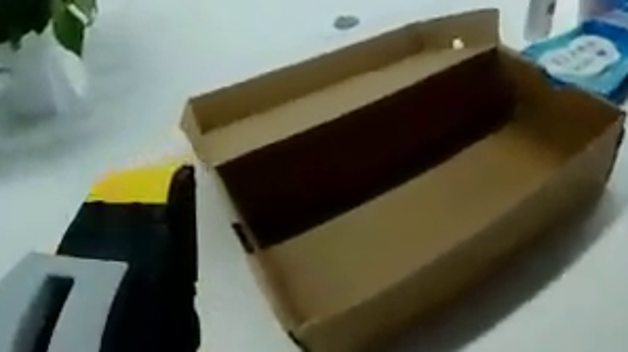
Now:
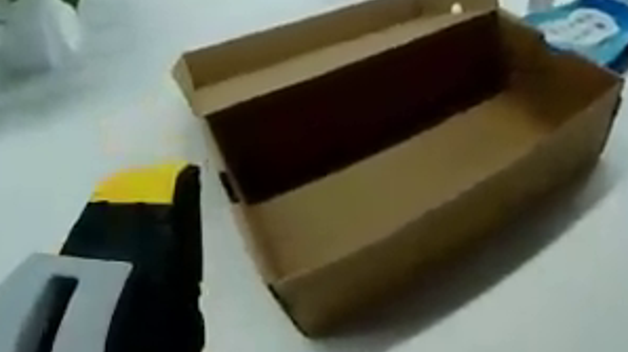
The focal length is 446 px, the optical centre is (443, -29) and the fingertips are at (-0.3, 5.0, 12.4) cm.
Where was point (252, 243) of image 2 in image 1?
[268, 290]
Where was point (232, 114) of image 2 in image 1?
[242, 163]
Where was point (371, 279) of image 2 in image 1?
[388, 318]
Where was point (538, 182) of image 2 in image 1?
[546, 217]
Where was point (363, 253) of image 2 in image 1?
[380, 296]
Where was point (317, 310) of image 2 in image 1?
[335, 350]
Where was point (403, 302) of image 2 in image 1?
[418, 338]
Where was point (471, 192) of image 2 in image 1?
[482, 233]
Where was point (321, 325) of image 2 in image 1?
out of view
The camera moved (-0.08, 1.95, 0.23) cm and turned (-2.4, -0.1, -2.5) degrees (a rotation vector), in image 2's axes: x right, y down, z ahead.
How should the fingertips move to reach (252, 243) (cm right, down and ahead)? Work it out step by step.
Match in image 1: (268, 290)
Lens distortion: too large to triangulate
Depth by eye: about 19.3 cm
Right of the camera: about -10.4 cm
Down from the camera: about 14.8 cm
From the fingertips = (right, down, depth) - fingertips = (-10.4, 14.8, 19.3) - (-0.3, 5.0, 12.4) = (-10.1, 9.8, 6.9) cm
If I closed now, would that point be between the fingertips? no
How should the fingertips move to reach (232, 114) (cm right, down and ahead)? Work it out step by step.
Match in image 1: (242, 163)
Lens distortion: too large to triangulate
Depth by eye: about 29.4 cm
Right of the camera: about -15.8 cm
Down from the camera: about 10.7 cm
From the fingertips = (right, down, depth) - fingertips = (-15.8, 10.7, 29.4) - (-0.3, 5.0, 12.4) = (-15.5, 5.7, 17.0) cm
If I closed now, would that point be between the fingertips? no
